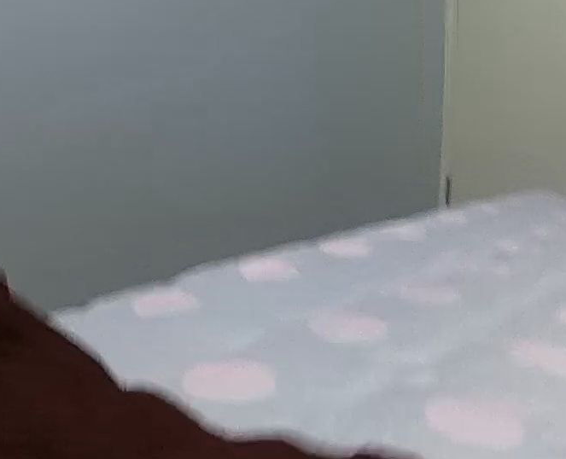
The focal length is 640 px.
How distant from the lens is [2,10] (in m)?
1.225

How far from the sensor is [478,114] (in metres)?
2.346

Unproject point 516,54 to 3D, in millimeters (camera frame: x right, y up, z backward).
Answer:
(845, 674, -2182)

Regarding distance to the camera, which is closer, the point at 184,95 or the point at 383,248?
the point at 383,248

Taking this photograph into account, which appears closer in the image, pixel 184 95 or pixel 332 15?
pixel 184 95

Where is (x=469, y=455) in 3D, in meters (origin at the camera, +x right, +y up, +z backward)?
(0.122, -0.139, -0.378)

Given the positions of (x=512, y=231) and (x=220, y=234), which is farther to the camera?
(x=220, y=234)

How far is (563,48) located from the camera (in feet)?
6.682

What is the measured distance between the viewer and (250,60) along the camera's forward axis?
1731 mm

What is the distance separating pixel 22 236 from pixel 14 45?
43.0 centimetres

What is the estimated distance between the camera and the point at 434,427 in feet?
1.344

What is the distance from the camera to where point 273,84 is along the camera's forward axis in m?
1.808

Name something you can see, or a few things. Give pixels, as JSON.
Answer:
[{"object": "garment", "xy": [64, 454]}]

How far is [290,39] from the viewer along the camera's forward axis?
1.828 metres

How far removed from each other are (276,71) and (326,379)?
144.6 centimetres

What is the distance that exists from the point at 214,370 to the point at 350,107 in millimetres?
1678

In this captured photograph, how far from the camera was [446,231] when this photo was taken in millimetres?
959

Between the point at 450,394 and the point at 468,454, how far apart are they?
8.0 cm
